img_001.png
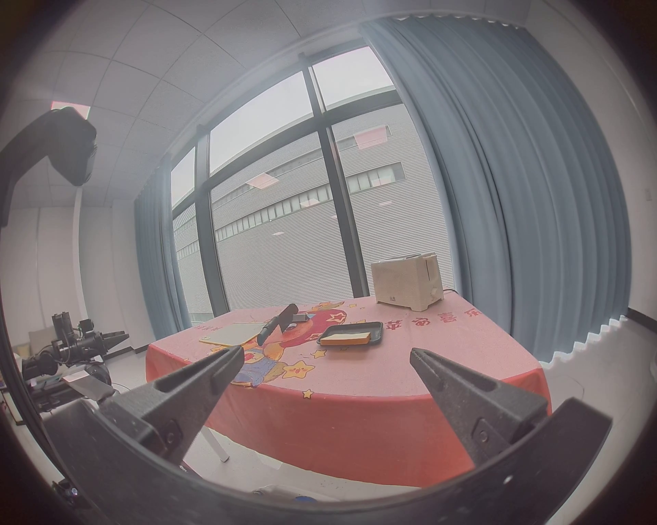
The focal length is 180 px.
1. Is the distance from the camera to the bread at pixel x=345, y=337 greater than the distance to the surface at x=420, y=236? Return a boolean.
False
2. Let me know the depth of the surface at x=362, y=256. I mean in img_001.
112 cm
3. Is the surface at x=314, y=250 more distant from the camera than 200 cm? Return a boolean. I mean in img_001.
False
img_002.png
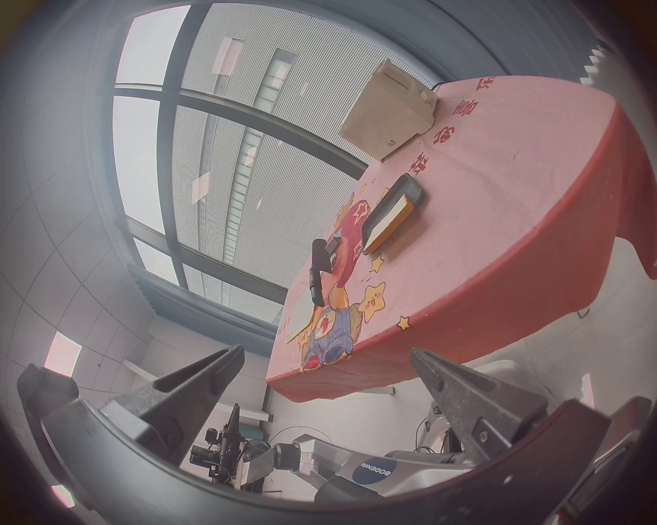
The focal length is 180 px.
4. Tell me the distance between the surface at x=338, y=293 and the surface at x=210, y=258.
177 cm
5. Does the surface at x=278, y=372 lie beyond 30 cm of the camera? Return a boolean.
True
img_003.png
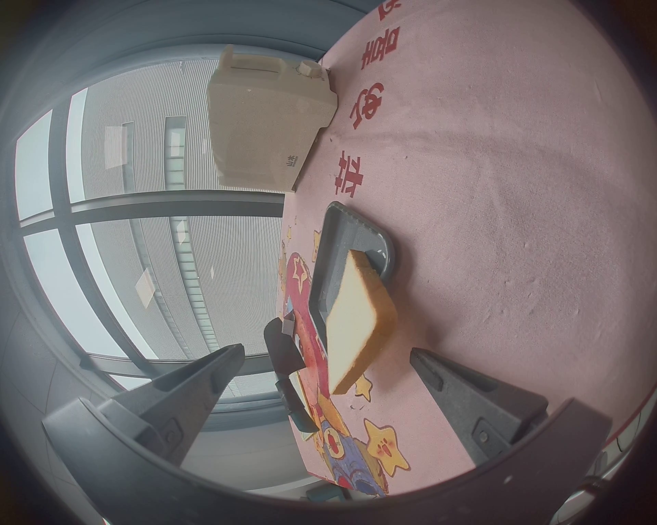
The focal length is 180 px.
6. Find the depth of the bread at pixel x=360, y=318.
10 cm
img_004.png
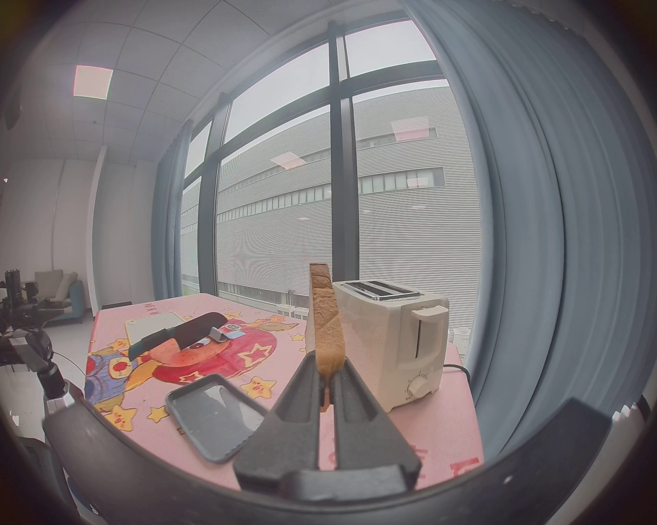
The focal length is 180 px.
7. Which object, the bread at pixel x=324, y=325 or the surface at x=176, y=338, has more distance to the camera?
The surface at x=176, y=338
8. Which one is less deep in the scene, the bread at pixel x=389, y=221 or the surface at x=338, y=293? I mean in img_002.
The bread at pixel x=389, y=221
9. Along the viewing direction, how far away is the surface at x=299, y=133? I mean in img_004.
101 cm
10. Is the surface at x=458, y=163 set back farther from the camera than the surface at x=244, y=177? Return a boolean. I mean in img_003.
False
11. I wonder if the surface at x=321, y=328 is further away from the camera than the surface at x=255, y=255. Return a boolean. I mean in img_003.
False
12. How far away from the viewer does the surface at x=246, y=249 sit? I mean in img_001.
152 cm
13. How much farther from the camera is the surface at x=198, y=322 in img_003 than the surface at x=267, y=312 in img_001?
22 cm
